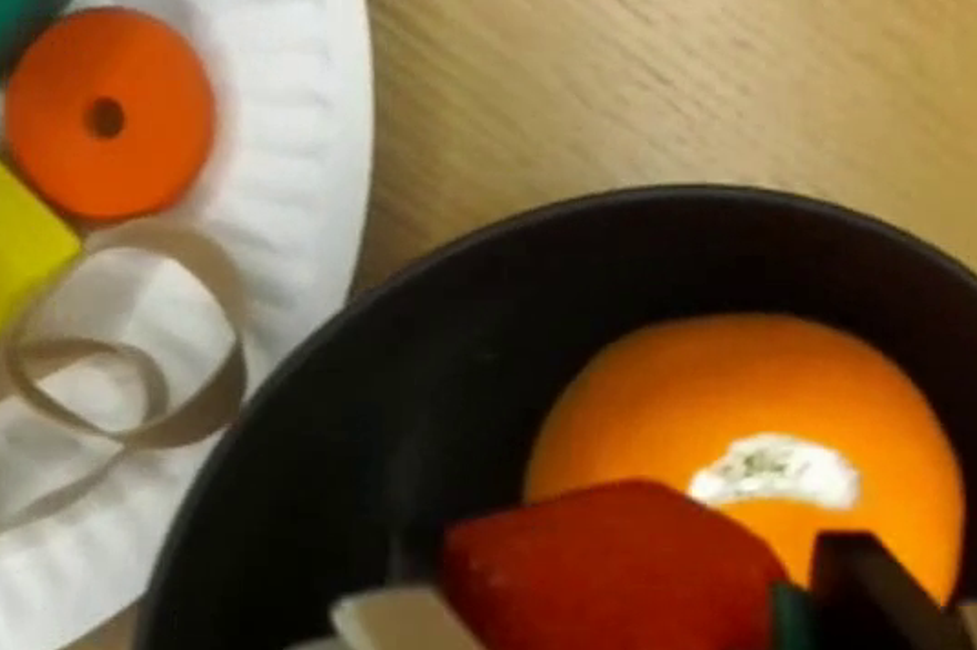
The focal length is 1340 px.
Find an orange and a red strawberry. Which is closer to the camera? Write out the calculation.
Orange: at (725, 398), depth ≈ 21.4 cm
Red strawberry: at (598, 607), depth ≈ 14.2 cm
Compare the depths: 14.2 < 21.4
Closer: red strawberry
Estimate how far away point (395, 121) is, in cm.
25.6
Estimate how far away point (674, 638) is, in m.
0.140
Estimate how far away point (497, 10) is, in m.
0.254
